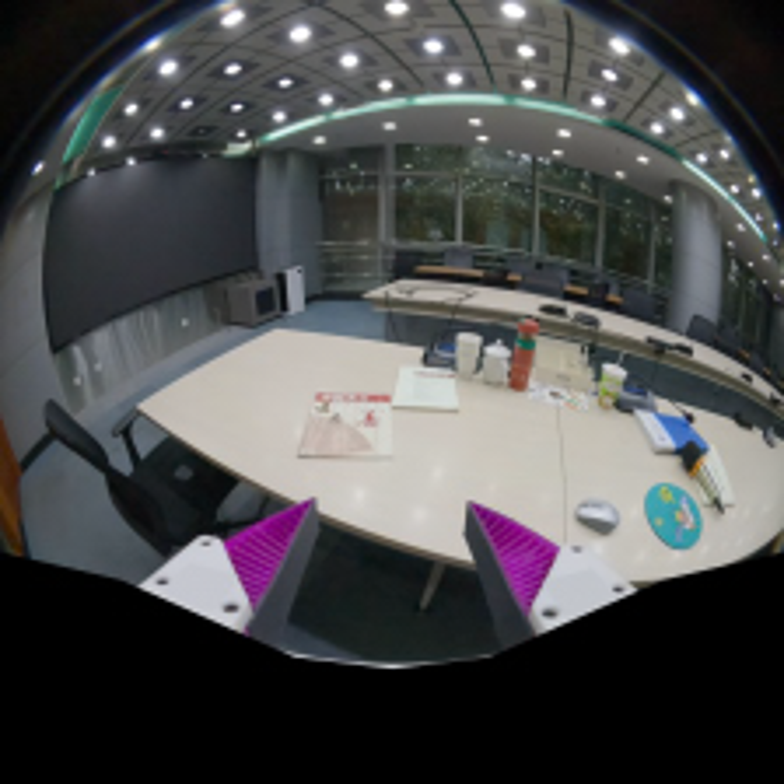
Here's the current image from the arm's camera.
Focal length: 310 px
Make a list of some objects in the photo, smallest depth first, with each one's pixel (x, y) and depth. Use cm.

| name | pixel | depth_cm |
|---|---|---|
| white computer mouse | [600, 516] | 43.3 |
| magazine | [341, 425] | 75.0 |
| green and white cup | [610, 379] | 76.4 |
| black office chair | [169, 495] | 81.8 |
| red thermos bottle | [523, 355] | 87.2 |
| white notebook | [414, 386] | 91.9 |
| black office chair | [547, 285] | 253.7 |
| black office chair | [596, 292] | 263.1 |
| black office chair | [638, 306] | 271.8 |
| black office chair | [456, 257] | 440.7 |
| black office chair | [407, 264] | 449.9 |

